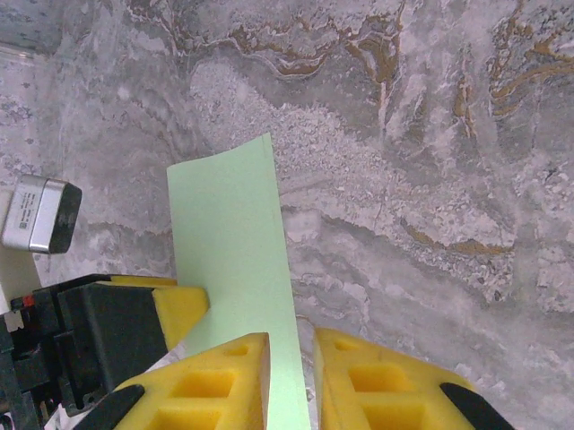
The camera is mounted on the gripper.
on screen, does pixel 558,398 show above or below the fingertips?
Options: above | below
below
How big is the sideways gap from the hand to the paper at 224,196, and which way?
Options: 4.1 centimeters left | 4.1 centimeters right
4.1 centimeters left
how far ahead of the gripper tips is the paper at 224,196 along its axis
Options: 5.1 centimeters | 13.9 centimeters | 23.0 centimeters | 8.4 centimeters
13.9 centimeters
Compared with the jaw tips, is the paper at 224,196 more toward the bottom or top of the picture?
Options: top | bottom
top
